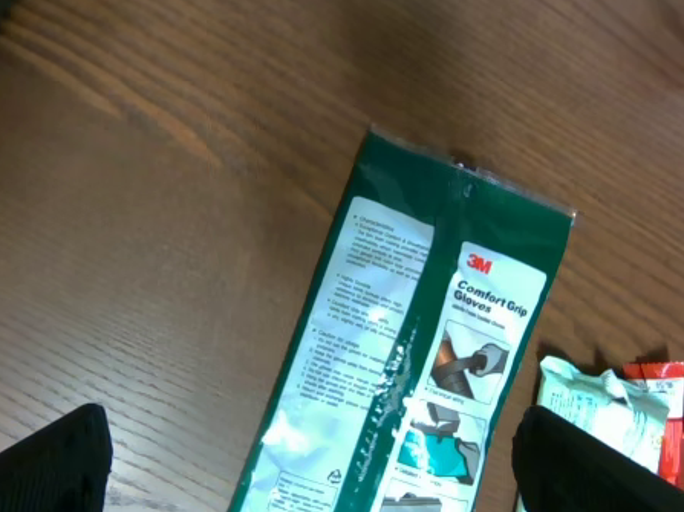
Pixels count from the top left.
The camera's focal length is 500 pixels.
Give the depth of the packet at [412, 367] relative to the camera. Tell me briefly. The camera depth at the packet at [412, 367] is 284 millimeters.
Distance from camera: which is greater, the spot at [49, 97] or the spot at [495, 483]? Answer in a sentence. Between the spot at [49, 97] and the spot at [495, 483], the one lying at greater depth is the spot at [495, 483].
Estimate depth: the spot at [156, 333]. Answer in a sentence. Along the camera's viewing axis, the spot at [156, 333] is 269 millimeters out.
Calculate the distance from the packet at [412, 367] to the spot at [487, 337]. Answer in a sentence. The straight-line distance between the packet at [412, 367] and the spot at [487, 337] is 50 millimeters.
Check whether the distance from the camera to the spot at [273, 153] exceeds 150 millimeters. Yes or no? yes
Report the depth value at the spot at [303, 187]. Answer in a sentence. Along the camera's viewing axis, the spot at [303, 187] is 292 millimeters out.
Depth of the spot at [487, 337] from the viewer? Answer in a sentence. The range from the camera to the spot at [487, 337] is 298 millimeters.
